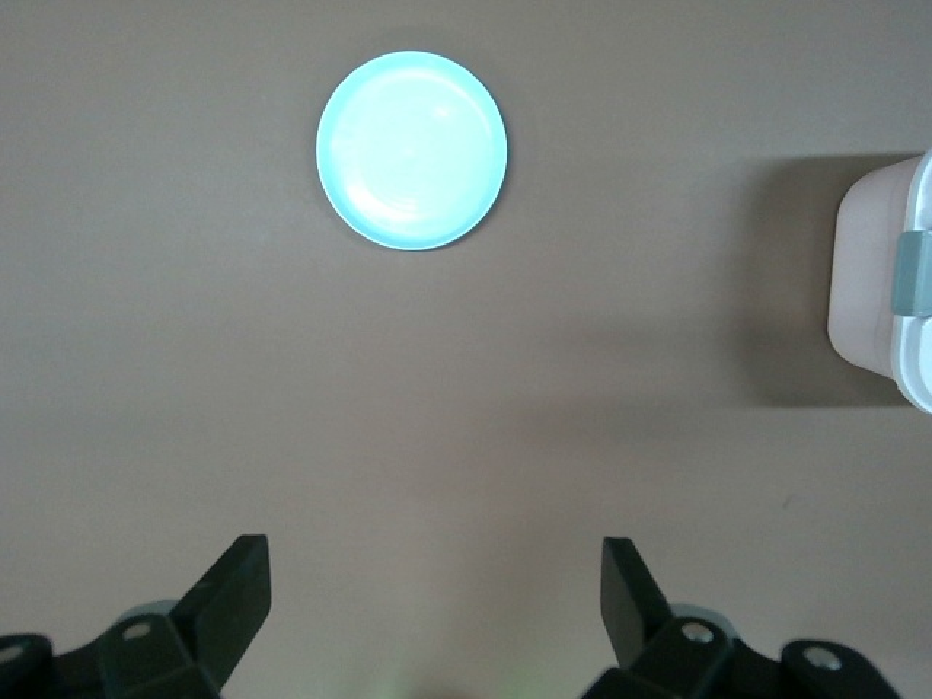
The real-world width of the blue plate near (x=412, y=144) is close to 7.3 in.
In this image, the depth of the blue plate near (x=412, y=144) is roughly 22.0 in.
